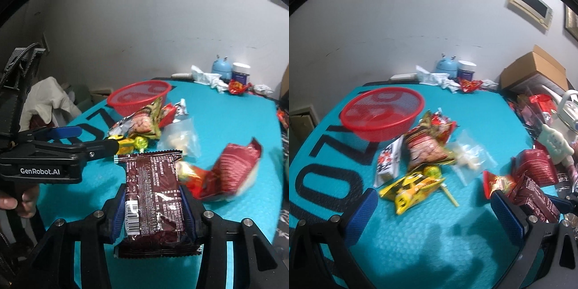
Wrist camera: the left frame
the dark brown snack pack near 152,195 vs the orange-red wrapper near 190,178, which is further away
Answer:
The orange-red wrapper.
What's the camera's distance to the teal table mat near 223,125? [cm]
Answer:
25.9cm.
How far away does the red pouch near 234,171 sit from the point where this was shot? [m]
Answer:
0.110m.
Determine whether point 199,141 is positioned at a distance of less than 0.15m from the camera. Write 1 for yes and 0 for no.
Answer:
0
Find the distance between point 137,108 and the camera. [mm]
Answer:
305mm.
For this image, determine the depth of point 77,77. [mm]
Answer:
1226mm.
